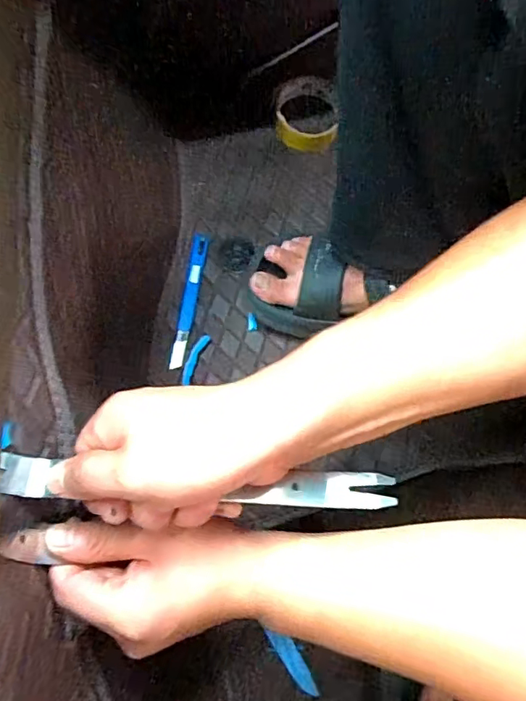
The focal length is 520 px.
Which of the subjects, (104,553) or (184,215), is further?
(184,215)

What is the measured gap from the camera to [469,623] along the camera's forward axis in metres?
0.27

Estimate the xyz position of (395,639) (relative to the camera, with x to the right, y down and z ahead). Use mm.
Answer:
(72, 157, 281)

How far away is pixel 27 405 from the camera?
0.31 m

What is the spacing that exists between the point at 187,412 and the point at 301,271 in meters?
0.32

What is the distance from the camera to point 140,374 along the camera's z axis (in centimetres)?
53.7

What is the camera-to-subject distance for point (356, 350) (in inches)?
10.59

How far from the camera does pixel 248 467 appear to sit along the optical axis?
9.91 inches

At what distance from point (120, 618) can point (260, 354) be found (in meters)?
0.34

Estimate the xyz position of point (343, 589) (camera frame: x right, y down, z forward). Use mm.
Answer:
(46, 138, 297)

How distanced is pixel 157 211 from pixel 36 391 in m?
0.30

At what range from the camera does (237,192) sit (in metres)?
0.61

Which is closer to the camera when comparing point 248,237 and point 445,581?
point 445,581

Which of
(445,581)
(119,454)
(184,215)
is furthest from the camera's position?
(184,215)

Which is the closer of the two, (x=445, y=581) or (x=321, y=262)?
(x=445, y=581)

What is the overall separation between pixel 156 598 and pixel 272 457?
4.36 inches

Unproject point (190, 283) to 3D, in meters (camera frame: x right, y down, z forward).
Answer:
(-0.081, -0.075, 0.579)

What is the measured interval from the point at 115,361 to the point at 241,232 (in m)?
0.21

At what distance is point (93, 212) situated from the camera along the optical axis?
53.4 cm

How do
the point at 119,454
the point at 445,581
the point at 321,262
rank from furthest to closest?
1. the point at 321,262
2. the point at 445,581
3. the point at 119,454

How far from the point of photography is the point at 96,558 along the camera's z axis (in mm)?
302

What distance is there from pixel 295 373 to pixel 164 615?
0.15 metres

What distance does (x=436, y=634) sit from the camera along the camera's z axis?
0.28 metres
